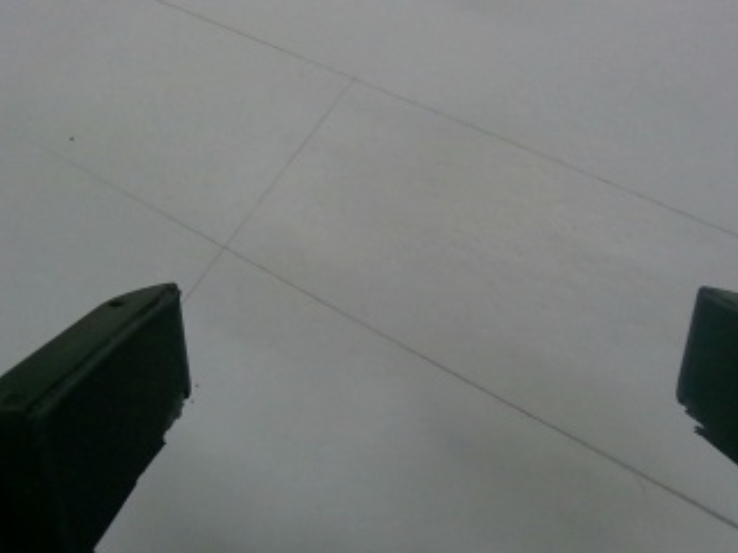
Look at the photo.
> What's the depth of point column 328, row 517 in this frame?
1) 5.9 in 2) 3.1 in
1
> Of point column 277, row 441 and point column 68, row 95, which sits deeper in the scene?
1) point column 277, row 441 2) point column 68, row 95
2
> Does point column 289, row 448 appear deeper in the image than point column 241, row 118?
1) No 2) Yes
1
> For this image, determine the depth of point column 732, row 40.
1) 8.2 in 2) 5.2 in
1
